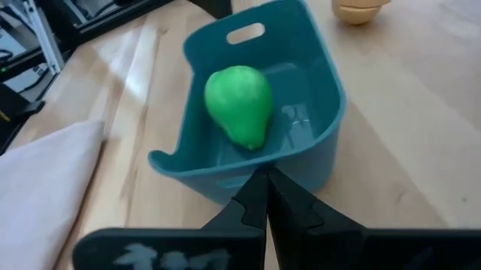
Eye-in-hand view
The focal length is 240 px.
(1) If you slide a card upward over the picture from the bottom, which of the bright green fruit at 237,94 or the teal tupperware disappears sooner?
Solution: The teal tupperware
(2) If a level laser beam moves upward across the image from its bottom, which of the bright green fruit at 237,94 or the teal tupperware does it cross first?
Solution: The teal tupperware
